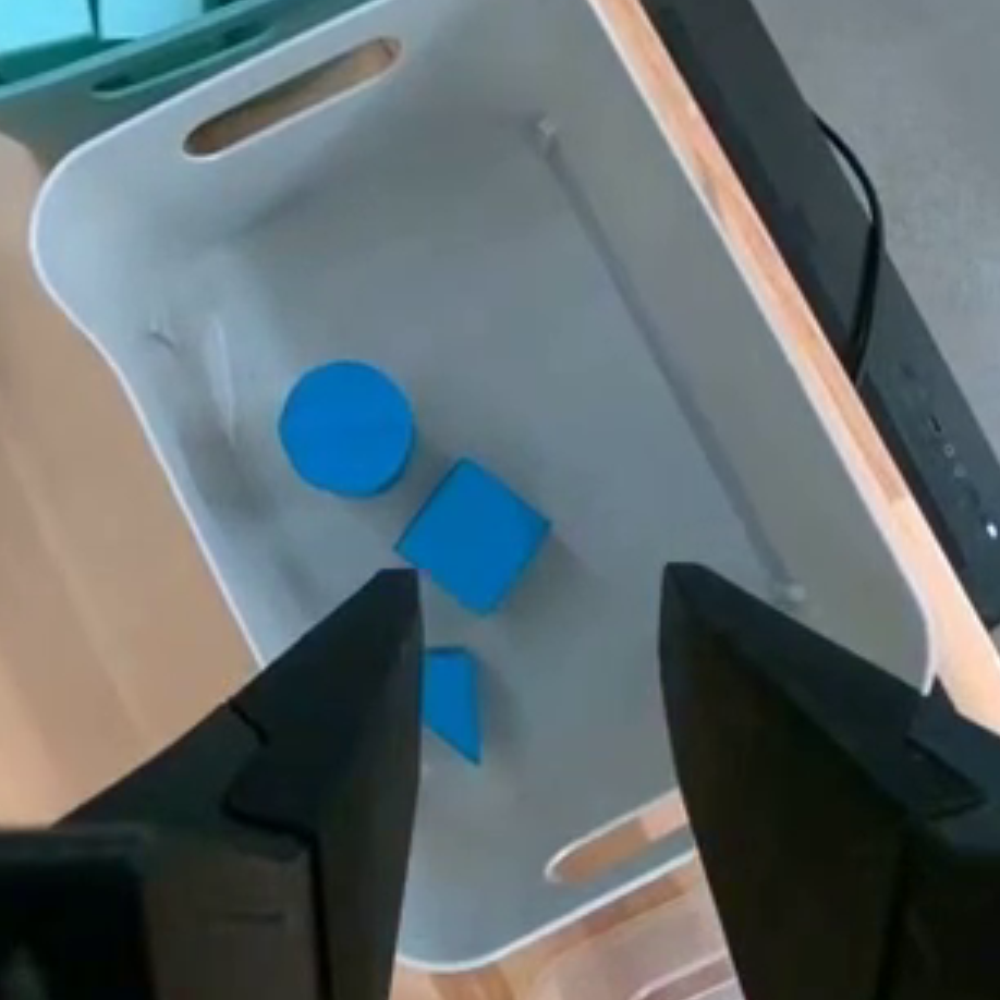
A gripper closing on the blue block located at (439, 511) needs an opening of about 3.1 centimeters.
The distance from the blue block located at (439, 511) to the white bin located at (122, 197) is 11.1 centimeters.
